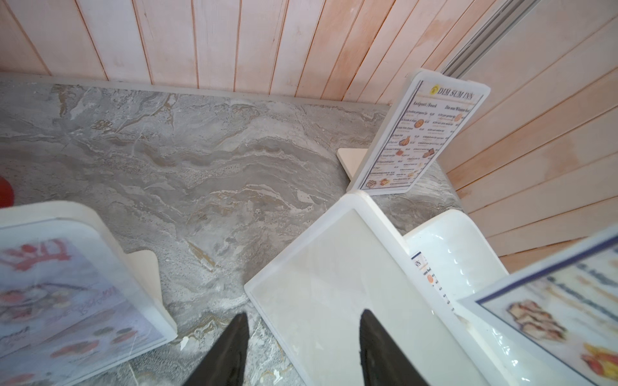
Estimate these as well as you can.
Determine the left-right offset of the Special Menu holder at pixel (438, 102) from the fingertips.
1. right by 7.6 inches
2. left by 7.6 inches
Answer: 1. right by 7.6 inches
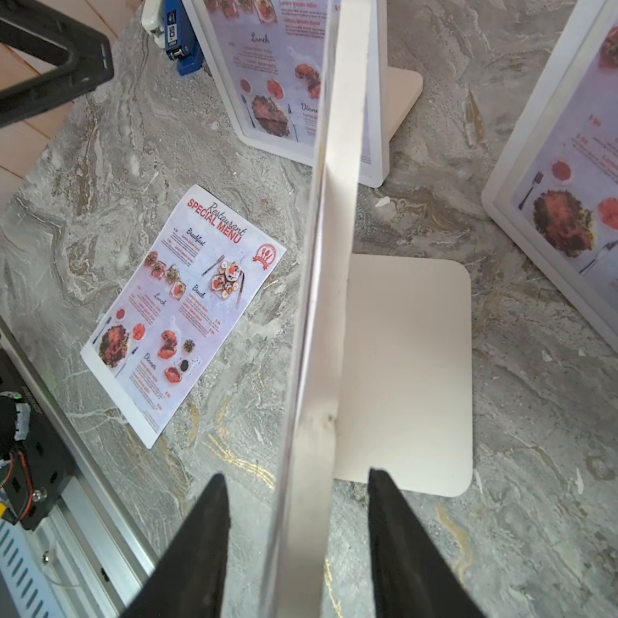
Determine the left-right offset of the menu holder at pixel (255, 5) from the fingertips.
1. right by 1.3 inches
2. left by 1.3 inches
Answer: 2. left by 1.3 inches
